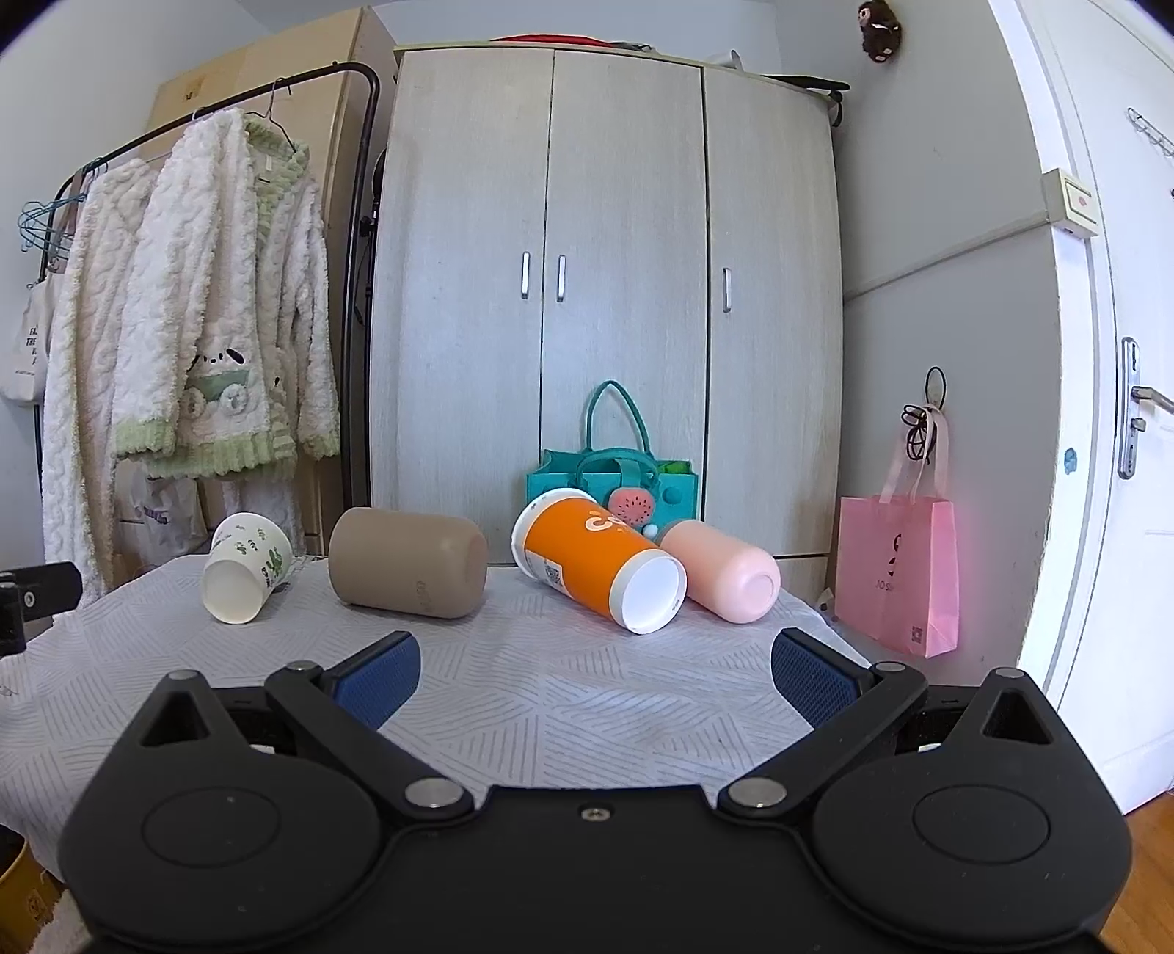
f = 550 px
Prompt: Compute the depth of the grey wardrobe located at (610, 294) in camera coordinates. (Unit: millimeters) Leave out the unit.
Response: 1051

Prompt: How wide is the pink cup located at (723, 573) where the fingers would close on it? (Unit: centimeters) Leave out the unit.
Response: 5.7

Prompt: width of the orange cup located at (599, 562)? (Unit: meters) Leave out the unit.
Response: 0.068

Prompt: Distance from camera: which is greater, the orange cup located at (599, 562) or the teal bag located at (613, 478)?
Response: teal bag

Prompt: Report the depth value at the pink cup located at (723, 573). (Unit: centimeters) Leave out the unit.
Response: 38.5

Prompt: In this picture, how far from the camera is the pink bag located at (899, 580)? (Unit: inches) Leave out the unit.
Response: 33.3

